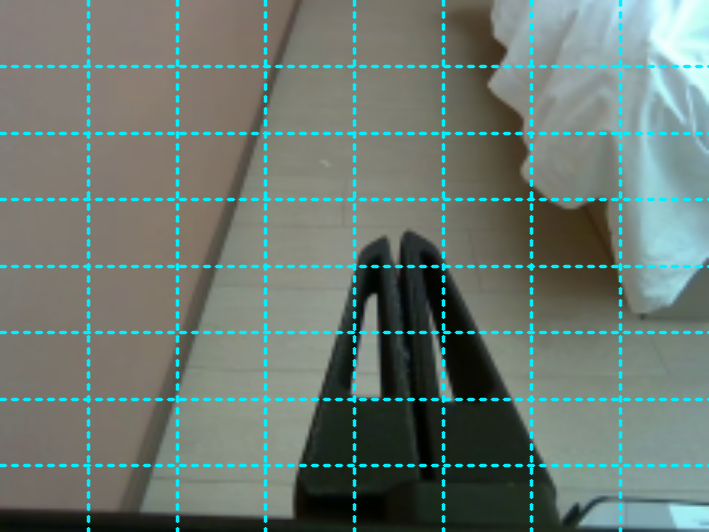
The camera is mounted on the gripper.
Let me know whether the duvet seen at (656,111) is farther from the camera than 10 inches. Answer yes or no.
yes
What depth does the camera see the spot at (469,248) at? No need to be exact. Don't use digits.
forty-three inches
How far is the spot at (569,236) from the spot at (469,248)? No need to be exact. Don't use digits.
ten inches
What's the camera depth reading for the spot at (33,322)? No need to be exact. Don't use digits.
eighteen inches
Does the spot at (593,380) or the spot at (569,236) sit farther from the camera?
the spot at (569,236)
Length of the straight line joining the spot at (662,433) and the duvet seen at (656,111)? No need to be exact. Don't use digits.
twenty-one inches
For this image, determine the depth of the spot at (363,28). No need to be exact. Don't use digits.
eighty-two inches
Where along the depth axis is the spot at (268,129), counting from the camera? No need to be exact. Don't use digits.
fifty-seven inches
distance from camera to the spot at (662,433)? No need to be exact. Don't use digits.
thirty inches
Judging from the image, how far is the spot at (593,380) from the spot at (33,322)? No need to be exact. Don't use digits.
thirty-three inches
